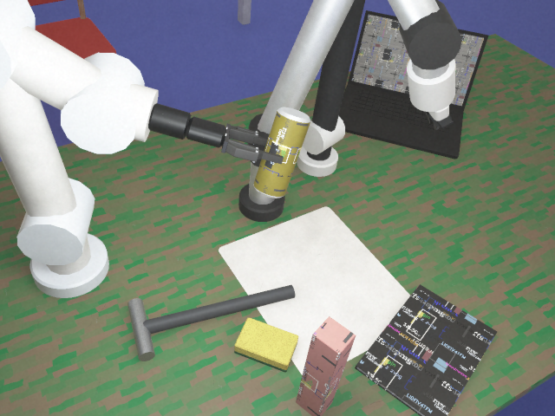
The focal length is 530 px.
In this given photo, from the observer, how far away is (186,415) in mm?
817

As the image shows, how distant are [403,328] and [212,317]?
1.115 feet

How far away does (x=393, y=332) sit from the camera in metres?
0.947

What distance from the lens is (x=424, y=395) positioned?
868 millimetres

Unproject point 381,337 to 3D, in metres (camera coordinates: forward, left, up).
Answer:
(0.937, -0.181, -0.226)

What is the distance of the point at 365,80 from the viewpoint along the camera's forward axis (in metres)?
1.509

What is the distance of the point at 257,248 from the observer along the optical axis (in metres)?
1.069

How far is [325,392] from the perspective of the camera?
767mm

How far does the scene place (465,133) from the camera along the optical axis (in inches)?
55.72

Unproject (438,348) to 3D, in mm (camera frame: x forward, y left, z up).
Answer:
(932, -278, -244)

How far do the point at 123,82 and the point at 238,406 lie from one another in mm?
522

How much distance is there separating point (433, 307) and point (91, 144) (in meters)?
0.662

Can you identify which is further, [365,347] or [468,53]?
[468,53]

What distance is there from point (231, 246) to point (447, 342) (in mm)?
438

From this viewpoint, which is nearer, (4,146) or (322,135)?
(4,146)

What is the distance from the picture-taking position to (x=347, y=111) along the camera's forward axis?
142.3 centimetres

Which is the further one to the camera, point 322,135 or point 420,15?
point 322,135
